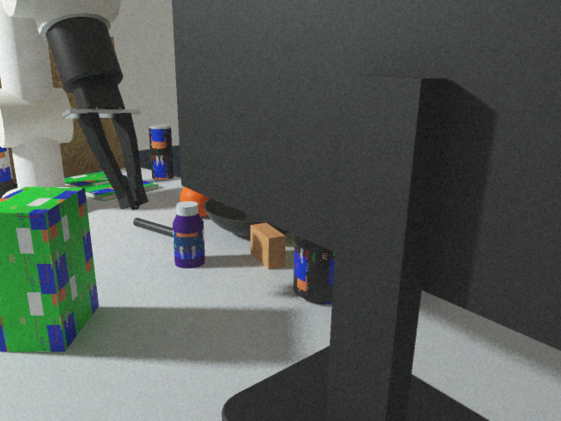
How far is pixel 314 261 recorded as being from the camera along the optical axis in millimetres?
550

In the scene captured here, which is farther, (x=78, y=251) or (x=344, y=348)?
(x=78, y=251)

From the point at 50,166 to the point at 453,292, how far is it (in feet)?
2.678

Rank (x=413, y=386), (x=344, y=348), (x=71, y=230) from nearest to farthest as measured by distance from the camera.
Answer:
(x=344, y=348) < (x=413, y=386) < (x=71, y=230)

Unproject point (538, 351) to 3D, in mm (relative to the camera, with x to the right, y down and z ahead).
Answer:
(277, 151, 479)

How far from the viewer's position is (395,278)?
0.902ft

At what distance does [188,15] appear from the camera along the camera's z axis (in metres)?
0.456

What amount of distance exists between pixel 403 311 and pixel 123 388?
10.93 inches

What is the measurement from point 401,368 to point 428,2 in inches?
8.90

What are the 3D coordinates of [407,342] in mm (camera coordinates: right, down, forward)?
(84, 87, 297)

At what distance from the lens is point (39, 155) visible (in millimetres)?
858

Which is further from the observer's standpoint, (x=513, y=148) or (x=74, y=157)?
(x=74, y=157)

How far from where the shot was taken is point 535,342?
494mm

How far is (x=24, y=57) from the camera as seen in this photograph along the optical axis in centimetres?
80.0

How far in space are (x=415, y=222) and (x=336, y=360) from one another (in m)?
0.128

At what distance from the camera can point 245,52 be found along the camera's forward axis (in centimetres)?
39.4

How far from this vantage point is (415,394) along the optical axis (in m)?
0.400
